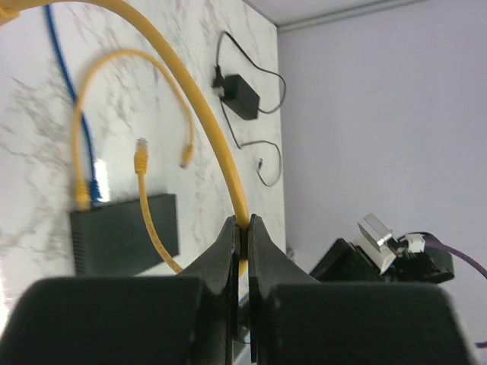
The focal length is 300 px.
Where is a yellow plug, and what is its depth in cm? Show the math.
Location: (84, 199)
Edge pixels: (82, 180), (82, 211)
Size in pixels = 211 − 180 = 31 px
Actual size ≈ 3.5 cm
Distance = focal length × actual size / size in pixels = 300 × 3.5 / 31 = 33.9 cm
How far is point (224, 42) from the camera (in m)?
0.63
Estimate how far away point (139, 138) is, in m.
0.43
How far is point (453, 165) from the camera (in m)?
0.77
